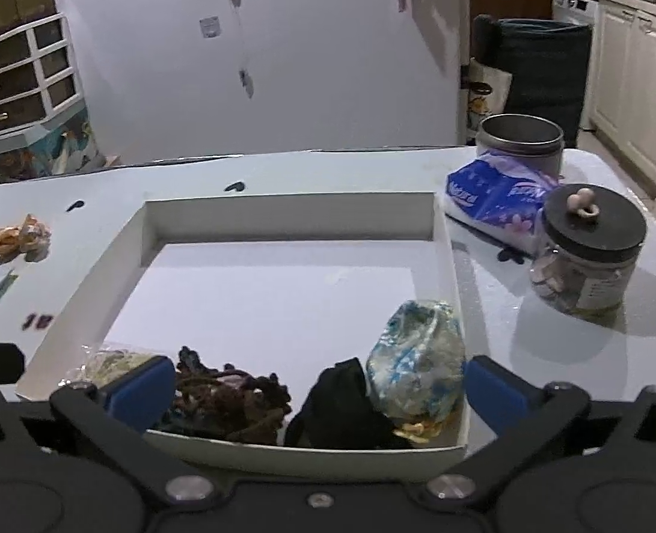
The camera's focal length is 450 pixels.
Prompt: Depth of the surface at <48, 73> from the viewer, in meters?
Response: Around 1.001 m

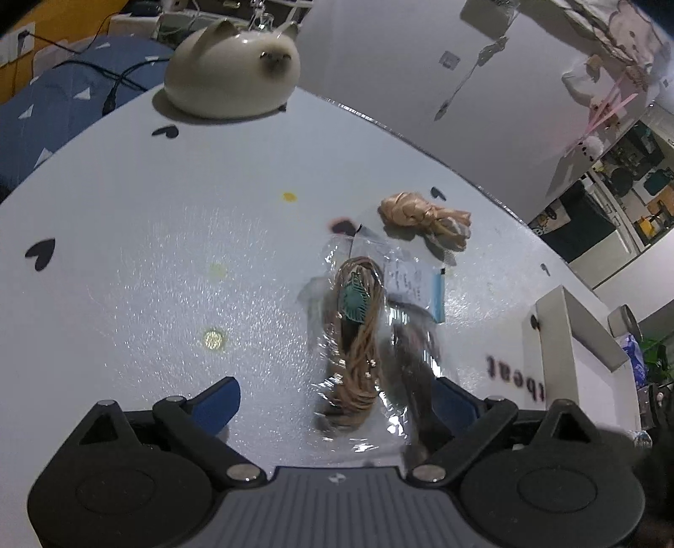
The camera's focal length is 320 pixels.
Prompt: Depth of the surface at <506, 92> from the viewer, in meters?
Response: Around 0.748 m

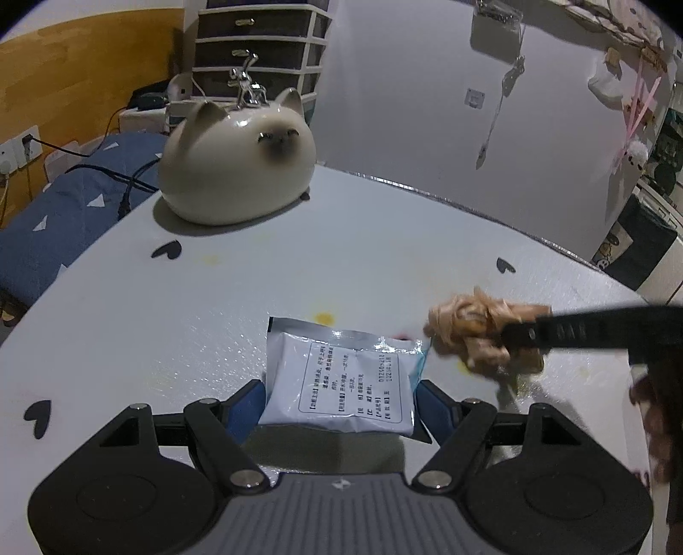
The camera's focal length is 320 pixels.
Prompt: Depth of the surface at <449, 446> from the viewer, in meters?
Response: Around 0.071 m

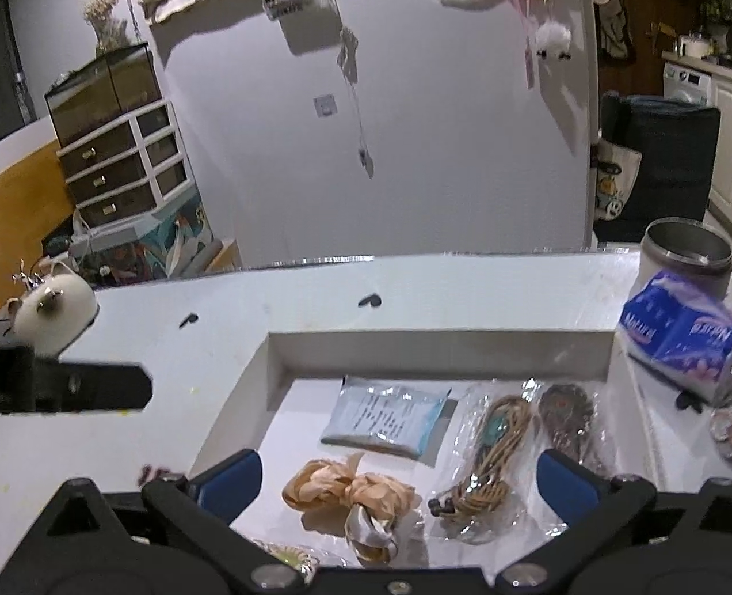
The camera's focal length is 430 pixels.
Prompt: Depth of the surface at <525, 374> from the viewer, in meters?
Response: Around 0.347 m

